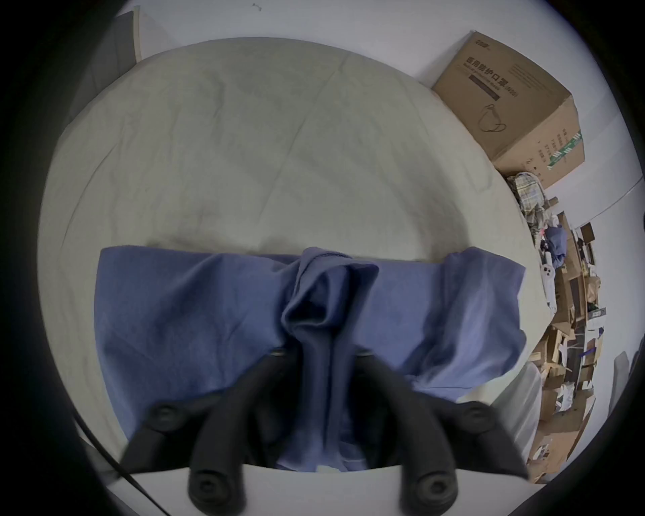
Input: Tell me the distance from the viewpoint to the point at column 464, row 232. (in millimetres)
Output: Around 204 millimetres.
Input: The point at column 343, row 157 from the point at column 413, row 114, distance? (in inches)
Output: Estimated: 9.0 inches.
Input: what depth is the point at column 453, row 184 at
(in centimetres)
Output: Depth: 22.3 centimetres.
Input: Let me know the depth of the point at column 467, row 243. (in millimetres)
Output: The camera is 203 millimetres from the point at column 467, row 243.
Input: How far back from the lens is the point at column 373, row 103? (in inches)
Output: 8.2 inches or so.
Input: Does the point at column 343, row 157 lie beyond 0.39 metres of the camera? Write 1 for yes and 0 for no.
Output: 0
